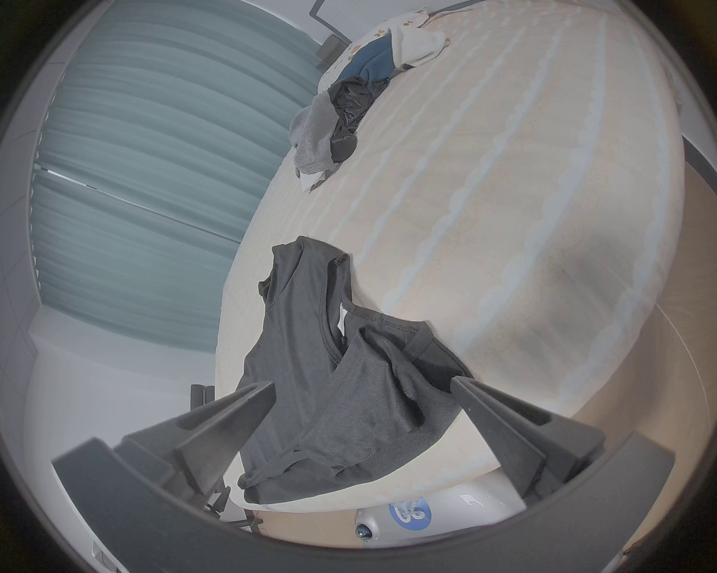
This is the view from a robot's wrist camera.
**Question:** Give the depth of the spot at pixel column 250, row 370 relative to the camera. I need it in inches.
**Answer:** 15.5in

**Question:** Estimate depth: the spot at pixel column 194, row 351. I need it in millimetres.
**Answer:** 2020mm

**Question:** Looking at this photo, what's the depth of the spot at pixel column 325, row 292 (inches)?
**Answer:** 9.7in

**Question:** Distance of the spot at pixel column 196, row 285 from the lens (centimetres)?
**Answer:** 156.3cm

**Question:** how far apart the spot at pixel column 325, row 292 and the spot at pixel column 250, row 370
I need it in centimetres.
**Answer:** 31.8cm

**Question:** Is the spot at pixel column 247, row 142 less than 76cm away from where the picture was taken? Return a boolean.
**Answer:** False

